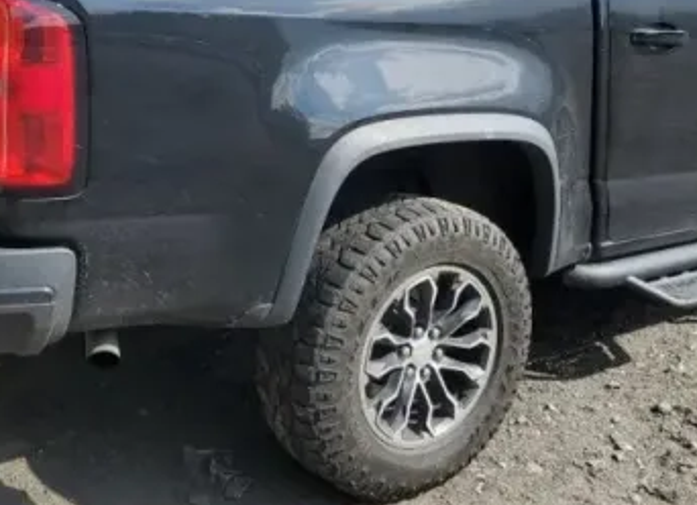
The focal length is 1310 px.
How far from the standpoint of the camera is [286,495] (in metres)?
3.82

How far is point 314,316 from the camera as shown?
3451 millimetres

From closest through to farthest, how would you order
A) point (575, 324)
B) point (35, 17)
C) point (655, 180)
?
point (35, 17)
point (655, 180)
point (575, 324)

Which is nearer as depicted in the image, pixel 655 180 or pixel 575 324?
pixel 655 180

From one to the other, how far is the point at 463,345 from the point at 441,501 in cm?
46

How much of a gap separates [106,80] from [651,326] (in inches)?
116

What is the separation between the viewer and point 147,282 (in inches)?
125

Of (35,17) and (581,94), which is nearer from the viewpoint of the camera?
(35,17)

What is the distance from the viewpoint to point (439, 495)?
3.86m

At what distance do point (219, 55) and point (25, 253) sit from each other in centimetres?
64

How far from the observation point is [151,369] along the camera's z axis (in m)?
4.62

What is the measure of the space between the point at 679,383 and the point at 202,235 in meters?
2.19

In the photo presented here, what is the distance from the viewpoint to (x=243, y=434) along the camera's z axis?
13.7 feet

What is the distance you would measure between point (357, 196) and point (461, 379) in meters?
0.65

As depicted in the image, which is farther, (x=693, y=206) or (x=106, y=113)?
(x=693, y=206)

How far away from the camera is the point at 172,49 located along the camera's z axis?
3008 mm

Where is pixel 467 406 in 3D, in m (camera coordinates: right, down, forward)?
(0.35, 0.45, 3.87)

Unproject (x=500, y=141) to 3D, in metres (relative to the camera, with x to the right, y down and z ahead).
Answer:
(0.44, -0.32, 3.74)

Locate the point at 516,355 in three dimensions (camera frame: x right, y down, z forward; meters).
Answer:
(0.50, 0.31, 3.91)

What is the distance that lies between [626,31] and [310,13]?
1.23 meters

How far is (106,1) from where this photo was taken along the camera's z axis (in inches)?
115

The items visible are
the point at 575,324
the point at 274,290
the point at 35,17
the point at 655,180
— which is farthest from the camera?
the point at 575,324

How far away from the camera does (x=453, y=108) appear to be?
11.7 feet
